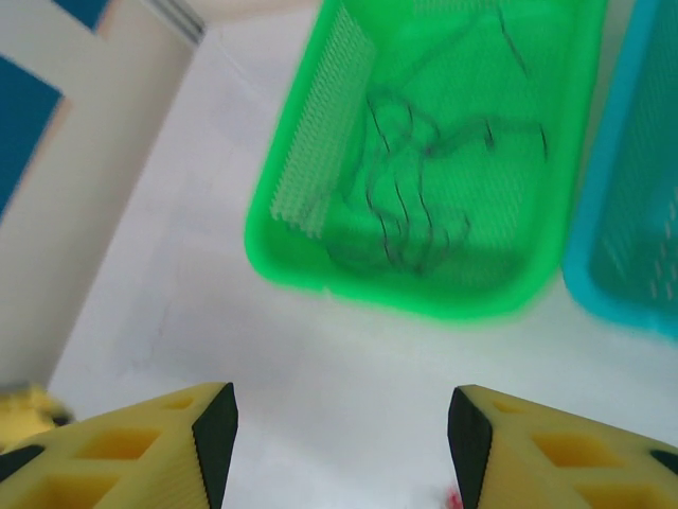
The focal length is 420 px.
Operator: From where this photo was taken, how far away is the spot at <395, 370>?
Robot: 0.374 m
Operator: From where this photo was taken, how far away is the spot at <654, 460>?
Robot: 0.061 m
Operator: From where this photo was taken, how far away is the spot at <559, 183>?
Robot: 0.259 m
Operator: From where this photo was taken, how far away is the spot at <315, 218>?
Robot: 0.435 m
Operator: From where this photo was taken, how far away is the spot at <256, 107>?
Robot: 0.590 m
Operator: From where this photo was taken, how far away is the spot at <357, 50>?
Robot: 0.460 m
Operator: Quick one: depth of the spot at <116, 107>?
Robot: 0.690 m
